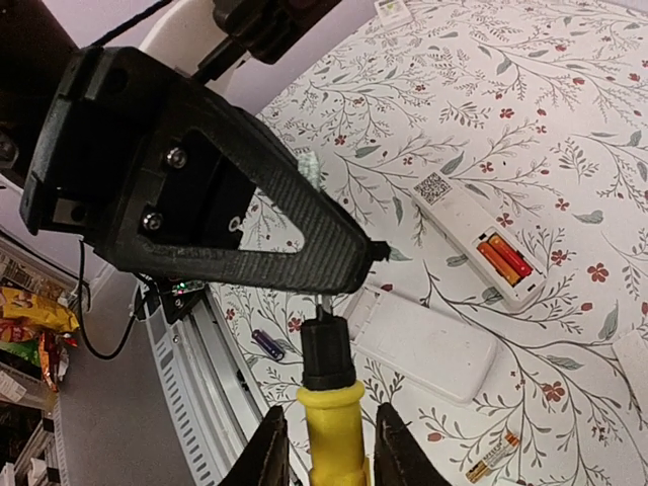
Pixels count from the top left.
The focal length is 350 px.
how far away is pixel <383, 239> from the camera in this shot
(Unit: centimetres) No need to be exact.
It's 32 cm away.

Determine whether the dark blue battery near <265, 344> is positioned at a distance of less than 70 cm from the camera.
yes

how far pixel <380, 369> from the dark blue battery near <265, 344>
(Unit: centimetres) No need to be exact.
They're about 11 cm apart.

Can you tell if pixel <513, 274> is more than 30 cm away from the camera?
no

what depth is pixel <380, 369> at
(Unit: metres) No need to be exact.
Roughly 0.26 m.

